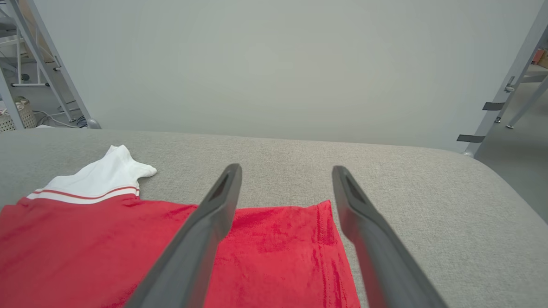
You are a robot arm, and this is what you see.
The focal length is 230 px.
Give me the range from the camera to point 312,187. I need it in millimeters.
317mm.

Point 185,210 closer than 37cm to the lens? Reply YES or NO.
YES

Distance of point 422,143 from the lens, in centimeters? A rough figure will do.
I'd estimate 60cm.

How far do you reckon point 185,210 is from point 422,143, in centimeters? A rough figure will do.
Estimated: 61cm.

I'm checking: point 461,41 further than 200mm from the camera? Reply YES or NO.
YES

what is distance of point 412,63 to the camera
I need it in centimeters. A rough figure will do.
Close to 49cm.

